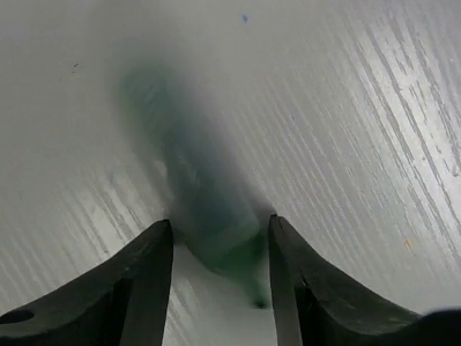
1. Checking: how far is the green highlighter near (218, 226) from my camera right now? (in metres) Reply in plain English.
Estimated at 0.15 m.
